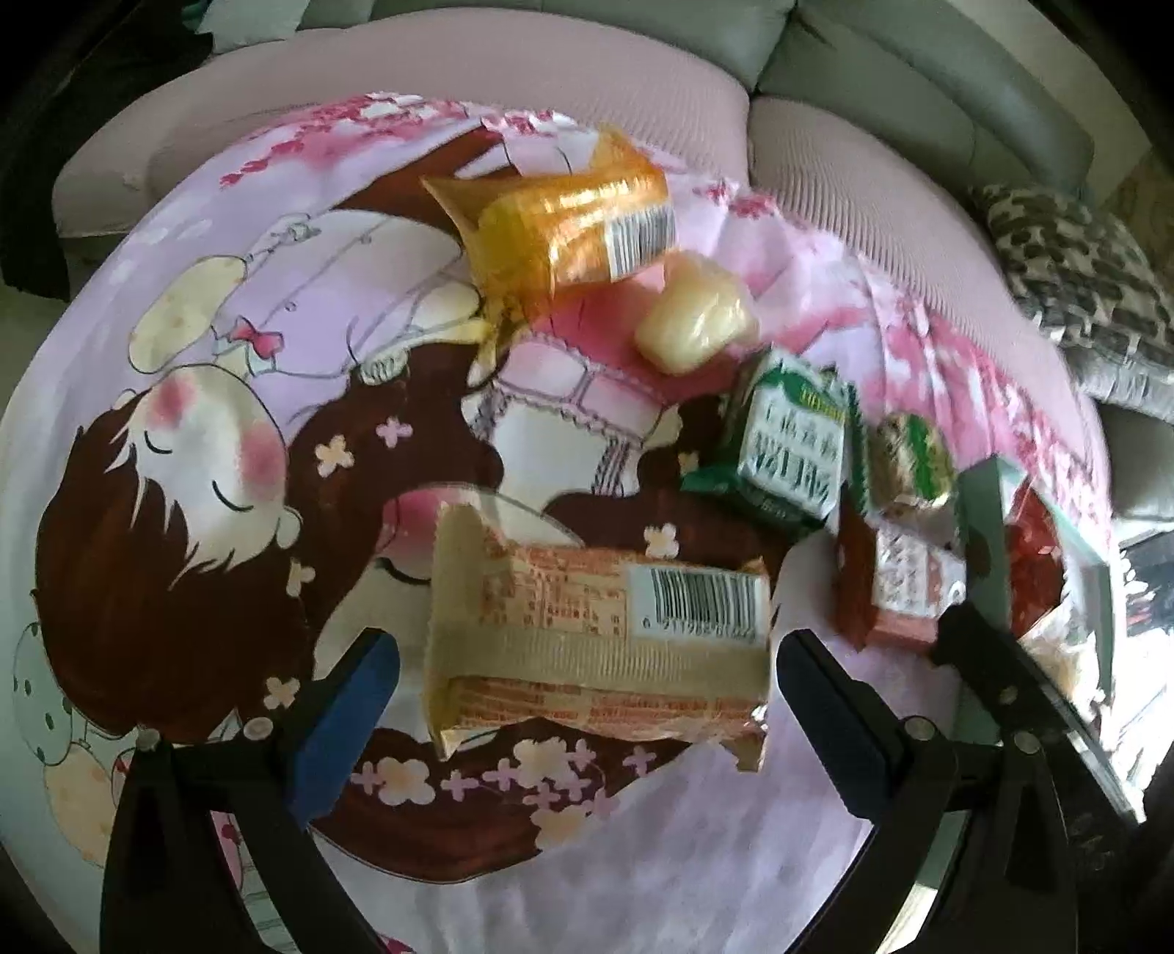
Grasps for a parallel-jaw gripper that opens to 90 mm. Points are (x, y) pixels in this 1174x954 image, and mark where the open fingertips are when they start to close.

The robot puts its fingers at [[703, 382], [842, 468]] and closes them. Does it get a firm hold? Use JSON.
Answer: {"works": true}

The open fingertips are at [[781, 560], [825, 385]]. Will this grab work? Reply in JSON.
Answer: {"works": true}

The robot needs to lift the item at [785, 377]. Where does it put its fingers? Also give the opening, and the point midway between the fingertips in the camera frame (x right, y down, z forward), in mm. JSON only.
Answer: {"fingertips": [[693, 388], [851, 459]], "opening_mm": 76, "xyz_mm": [75, -31, 160]}

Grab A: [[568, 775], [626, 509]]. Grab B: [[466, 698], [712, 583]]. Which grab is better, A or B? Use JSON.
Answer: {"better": "A", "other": "too_narrow"}

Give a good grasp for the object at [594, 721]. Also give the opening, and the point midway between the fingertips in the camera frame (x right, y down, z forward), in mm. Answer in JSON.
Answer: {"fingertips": [[585, 766], [618, 523]], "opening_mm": 70, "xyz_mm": [5, 38, 119]}

